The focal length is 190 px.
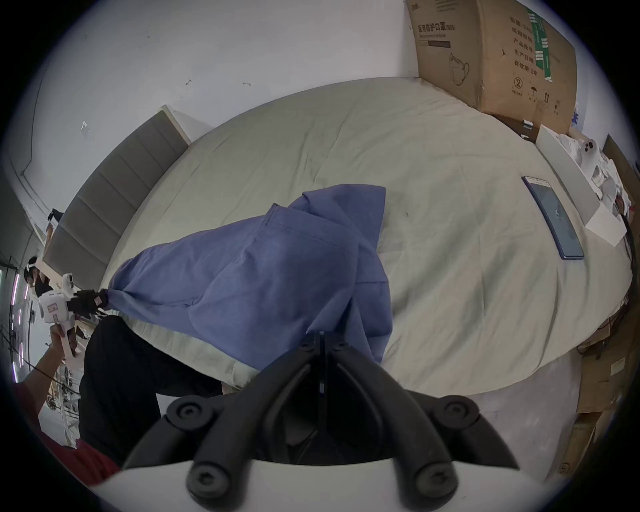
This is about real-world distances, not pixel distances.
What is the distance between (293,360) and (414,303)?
0.120m

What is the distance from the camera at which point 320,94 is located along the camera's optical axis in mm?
595

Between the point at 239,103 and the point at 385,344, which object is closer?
the point at 385,344

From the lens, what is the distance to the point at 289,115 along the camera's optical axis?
19.52 inches

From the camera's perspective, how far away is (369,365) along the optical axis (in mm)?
70

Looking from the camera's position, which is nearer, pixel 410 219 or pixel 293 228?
pixel 293 228

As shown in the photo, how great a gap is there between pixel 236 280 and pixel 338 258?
0.279 feet

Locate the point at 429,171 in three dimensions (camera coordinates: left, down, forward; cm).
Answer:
(-15.4, -11.9, 22.1)

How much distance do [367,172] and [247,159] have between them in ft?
0.965

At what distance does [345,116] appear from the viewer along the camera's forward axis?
379 mm

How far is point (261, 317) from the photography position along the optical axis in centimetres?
13.3

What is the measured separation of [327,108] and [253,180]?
35.3 cm

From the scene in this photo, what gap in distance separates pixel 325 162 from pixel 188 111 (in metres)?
1.279

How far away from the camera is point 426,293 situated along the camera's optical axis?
0.493ft

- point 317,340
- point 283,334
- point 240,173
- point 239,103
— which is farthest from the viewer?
point 239,103

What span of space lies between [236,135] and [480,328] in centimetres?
80.4

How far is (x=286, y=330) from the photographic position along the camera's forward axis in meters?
0.127

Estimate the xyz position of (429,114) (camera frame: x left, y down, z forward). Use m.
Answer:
(-0.260, -0.338, 0.316)

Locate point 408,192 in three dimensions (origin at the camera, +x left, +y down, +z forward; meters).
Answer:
(-0.112, -0.080, 0.212)

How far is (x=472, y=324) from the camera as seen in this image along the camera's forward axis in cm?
12.3

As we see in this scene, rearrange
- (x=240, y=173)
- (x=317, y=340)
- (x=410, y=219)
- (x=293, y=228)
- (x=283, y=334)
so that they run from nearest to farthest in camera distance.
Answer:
(x=317, y=340)
(x=283, y=334)
(x=293, y=228)
(x=410, y=219)
(x=240, y=173)

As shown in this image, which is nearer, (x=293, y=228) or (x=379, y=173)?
(x=293, y=228)

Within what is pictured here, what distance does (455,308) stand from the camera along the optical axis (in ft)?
0.443
